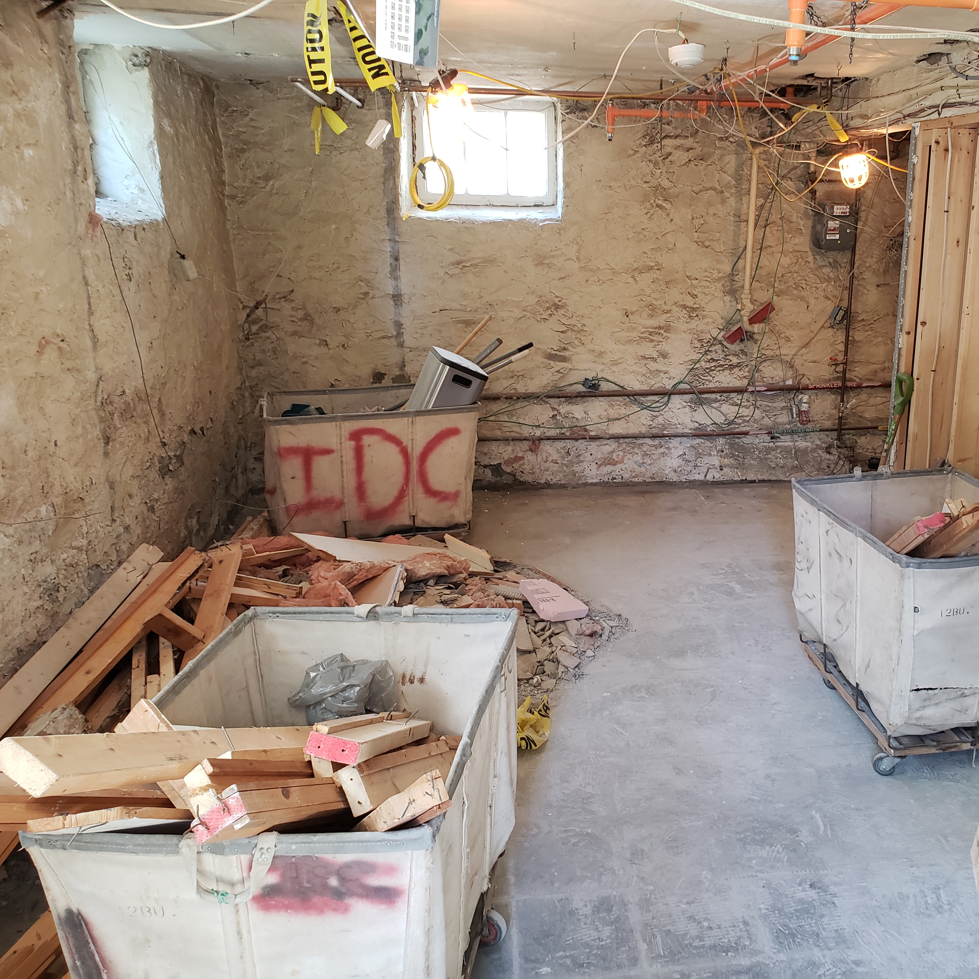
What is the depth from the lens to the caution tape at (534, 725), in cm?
353.3
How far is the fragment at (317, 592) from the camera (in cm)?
387.3
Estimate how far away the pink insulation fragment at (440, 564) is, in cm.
478.0
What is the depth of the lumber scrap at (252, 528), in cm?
489.6
